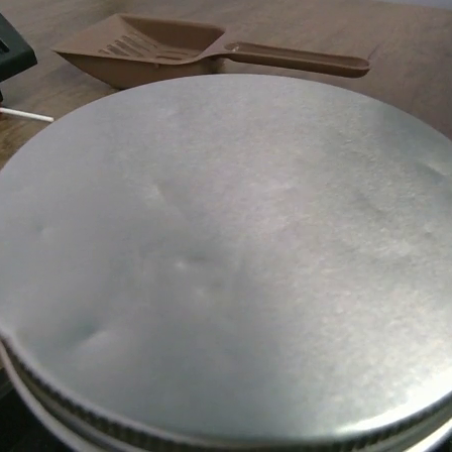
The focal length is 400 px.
in-hand camera vertical offset from the gripper's centerline to the brown slotted scoop located at (124, 37): 3 inches up
left/right shift for the brown slotted scoop located at (124, 37): 4 inches left
the brown slotted scoop located at (124, 37) depth (from camera): 12 inches
